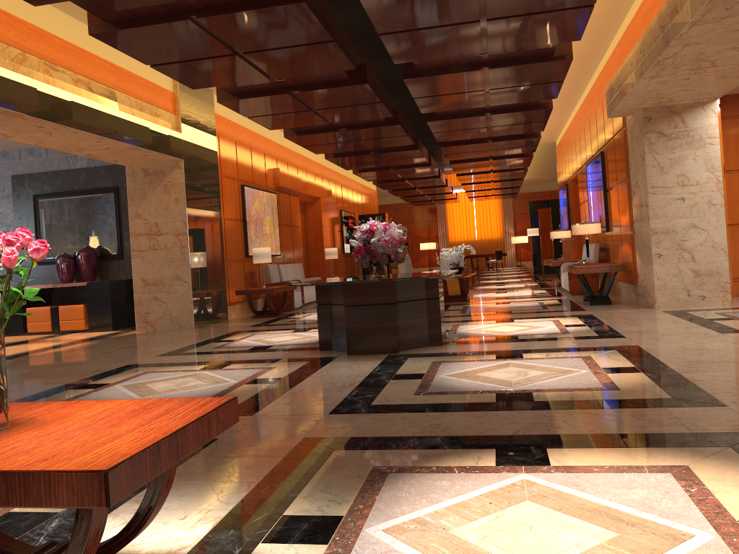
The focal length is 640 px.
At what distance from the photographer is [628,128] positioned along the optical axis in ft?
31.5

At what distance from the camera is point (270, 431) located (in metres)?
3.67

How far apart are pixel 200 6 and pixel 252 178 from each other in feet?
24.8

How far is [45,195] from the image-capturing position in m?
12.0

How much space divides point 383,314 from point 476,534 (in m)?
4.15

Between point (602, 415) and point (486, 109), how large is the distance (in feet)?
27.0

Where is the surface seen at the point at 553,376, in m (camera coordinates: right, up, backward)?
(1.35, -0.91, -4.69)

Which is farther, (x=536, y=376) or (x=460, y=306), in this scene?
(x=460, y=306)

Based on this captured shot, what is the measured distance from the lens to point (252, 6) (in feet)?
19.1

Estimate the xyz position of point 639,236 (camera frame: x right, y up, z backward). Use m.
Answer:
(3.95, 0.21, -9.37)

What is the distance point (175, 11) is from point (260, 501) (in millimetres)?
4882

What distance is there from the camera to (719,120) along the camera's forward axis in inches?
335

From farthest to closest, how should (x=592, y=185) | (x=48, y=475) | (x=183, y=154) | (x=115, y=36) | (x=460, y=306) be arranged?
(x=592, y=185), (x=460, y=306), (x=183, y=154), (x=115, y=36), (x=48, y=475)

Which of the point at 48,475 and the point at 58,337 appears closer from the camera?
the point at 48,475

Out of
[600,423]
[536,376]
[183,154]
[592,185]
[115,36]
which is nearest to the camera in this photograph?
[600,423]

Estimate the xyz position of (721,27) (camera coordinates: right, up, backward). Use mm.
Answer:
(3031, 1934, -5509)

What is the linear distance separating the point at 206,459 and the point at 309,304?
11283 millimetres

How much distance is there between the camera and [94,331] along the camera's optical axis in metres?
10.9

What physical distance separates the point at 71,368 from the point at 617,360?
5.39 metres

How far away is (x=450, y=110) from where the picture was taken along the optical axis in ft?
35.9

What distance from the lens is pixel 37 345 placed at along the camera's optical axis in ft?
30.6

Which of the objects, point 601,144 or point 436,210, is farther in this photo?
point 436,210

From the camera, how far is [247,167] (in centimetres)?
1314
